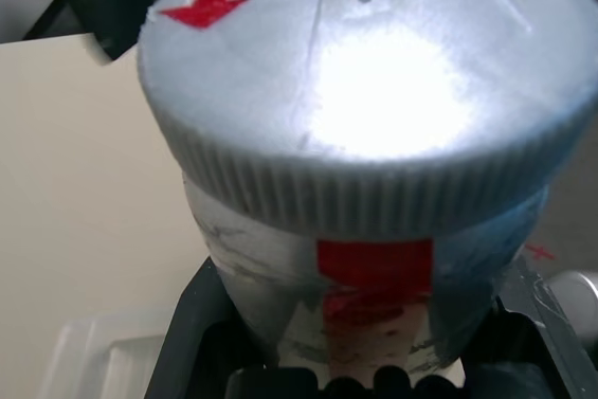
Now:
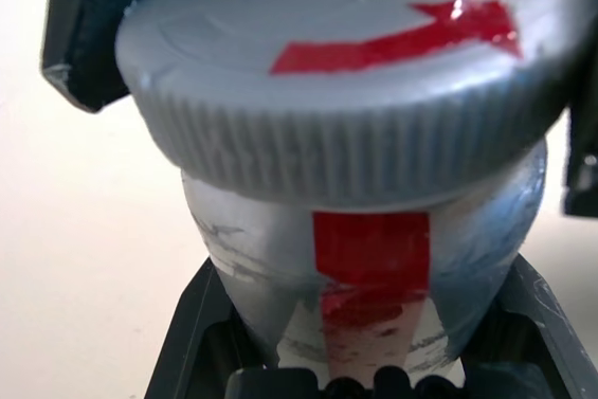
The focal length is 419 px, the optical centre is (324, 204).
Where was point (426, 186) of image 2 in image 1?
moved
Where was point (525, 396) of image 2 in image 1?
on the gripper
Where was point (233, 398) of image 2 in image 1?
on the gripper
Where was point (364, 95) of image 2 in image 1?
moved
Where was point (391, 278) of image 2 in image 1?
moved
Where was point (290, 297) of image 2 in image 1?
on the gripper
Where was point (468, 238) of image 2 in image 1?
moved
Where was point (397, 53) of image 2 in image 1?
moved
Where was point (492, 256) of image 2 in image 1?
on the gripper
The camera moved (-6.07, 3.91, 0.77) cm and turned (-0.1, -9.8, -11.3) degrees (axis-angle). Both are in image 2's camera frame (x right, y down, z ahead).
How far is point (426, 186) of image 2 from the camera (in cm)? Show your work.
Same point in image 1: it moved, so can't triangulate
Depth by eye ≈ 5.1 cm
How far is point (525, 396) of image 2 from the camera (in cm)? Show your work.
Same point in image 1: it moves with the camera, so can't triangulate
Depth by eye ≈ 6.1 cm
